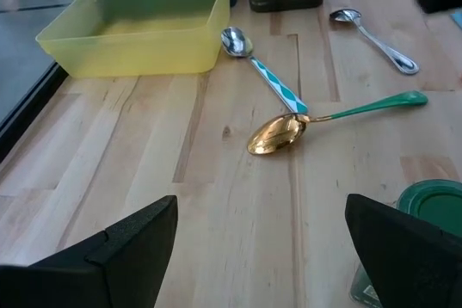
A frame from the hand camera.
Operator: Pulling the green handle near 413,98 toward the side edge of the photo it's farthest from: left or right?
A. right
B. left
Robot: B
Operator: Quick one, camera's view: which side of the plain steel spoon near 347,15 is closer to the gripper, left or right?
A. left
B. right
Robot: A
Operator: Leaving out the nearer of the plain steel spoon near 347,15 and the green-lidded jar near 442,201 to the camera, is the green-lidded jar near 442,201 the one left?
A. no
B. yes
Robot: A
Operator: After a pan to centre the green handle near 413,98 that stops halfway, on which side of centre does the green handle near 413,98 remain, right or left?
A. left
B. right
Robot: B
